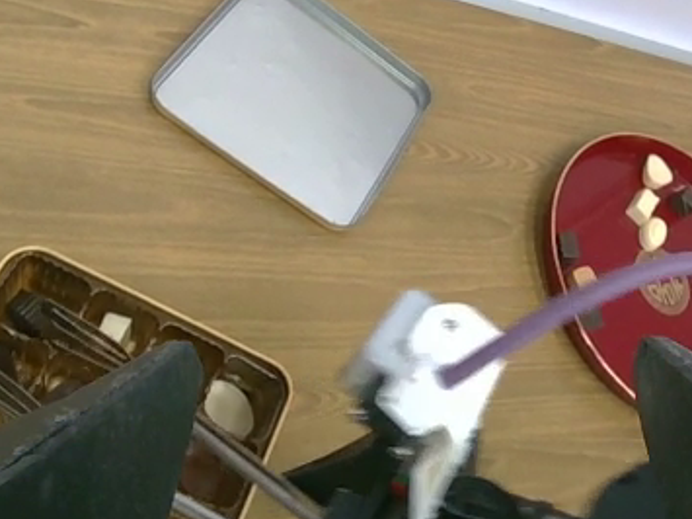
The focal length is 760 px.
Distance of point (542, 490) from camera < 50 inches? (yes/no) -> yes
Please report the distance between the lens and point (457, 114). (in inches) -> Looks like 27.5 inches.
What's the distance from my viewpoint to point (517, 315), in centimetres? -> Close to 63.8 centimetres.
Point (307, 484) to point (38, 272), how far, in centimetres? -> Best guess: 21.3 centimetres.
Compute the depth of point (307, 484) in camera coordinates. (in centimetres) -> Looks like 36.5 centimetres.
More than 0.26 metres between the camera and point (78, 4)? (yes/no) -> yes
